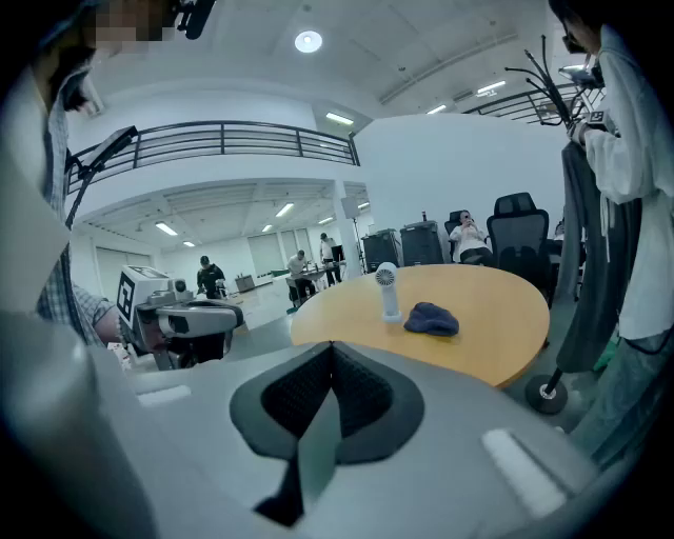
1. the depth at the point at (430, 244), in metres?
around 2.07 m
2. What's the range from the camera to the point at (339, 323), in metres?
around 0.51 m
3. Depth reading at the point at (435, 307), in metres?
around 0.37 m
4. What's the as-the-crow-flies distance from the point at (430, 244) to the point at (471, 244), in metres?
around 0.57 m
